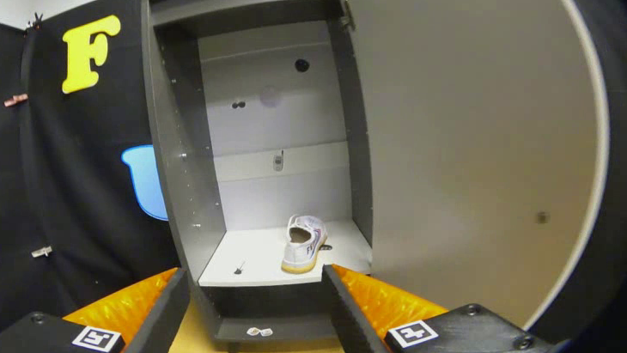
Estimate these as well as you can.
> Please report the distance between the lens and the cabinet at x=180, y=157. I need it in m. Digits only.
0.481
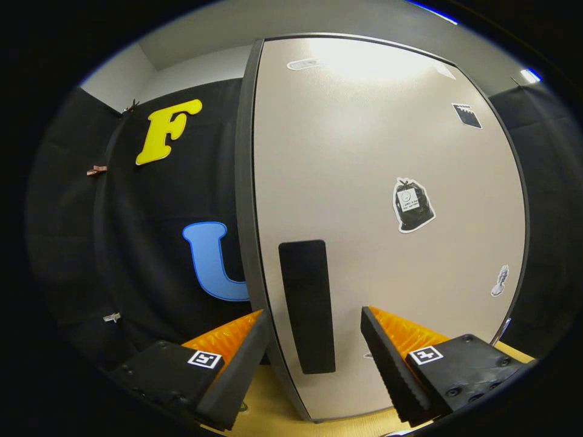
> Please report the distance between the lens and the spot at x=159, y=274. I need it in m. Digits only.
0.552
